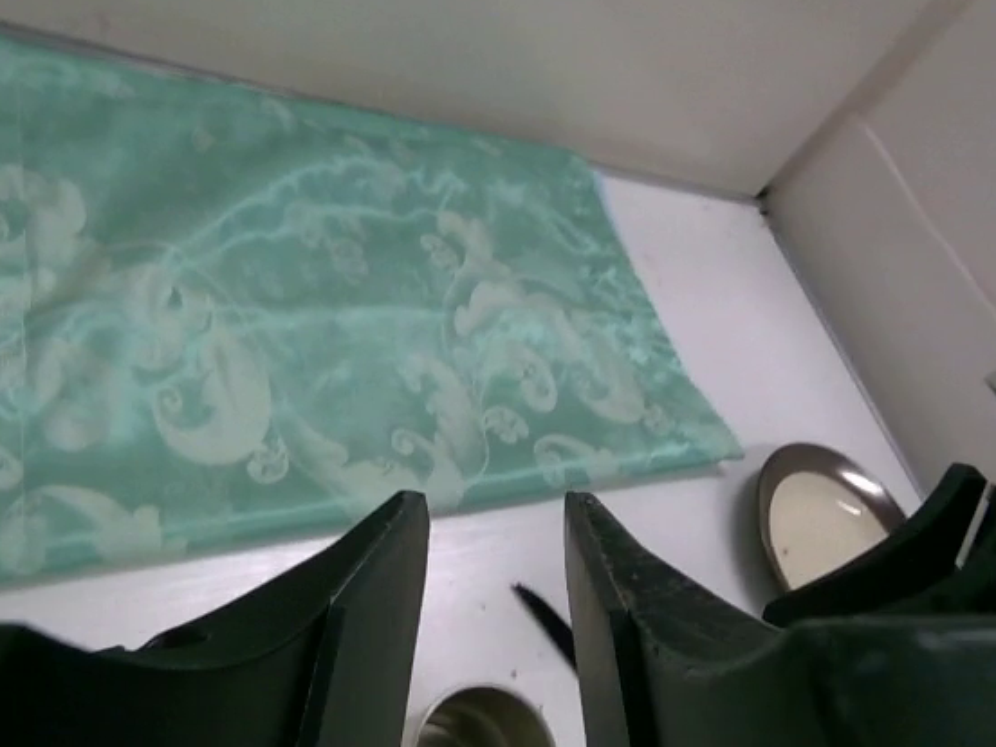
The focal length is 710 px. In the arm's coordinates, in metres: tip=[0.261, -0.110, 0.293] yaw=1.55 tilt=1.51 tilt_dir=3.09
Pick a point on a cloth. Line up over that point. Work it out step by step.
Cloth: pixel (258, 313)
Where the gripper would land: (247, 745)
Offset right in the picture: about -0.051 m
Offset up in the picture: about 0.271 m
Picture right, in the arm's axes = (cos(yaw), sin(yaw)) = (cos(1.55), sin(1.55)) = (0.021, 1.000)
Picture up, in the arm's axes = (-sin(yaw), cos(yaw)) = (-1.000, 0.021)
Move = offset right * picture right + offset up * picture up = -0.051 * (0.021, 1.000) + 0.271 * (-1.000, 0.021) = (-0.272, -0.045) m
New position = tip + move = (0.261, -0.110) + (-0.272, -0.045) = (-0.011, -0.155) m
Length of the move = sqrt((-0.272)^2 + (-0.045)^2) = 0.276 m
Lined up already (within 0.02 m)? 0.276 >= 0.02, so no
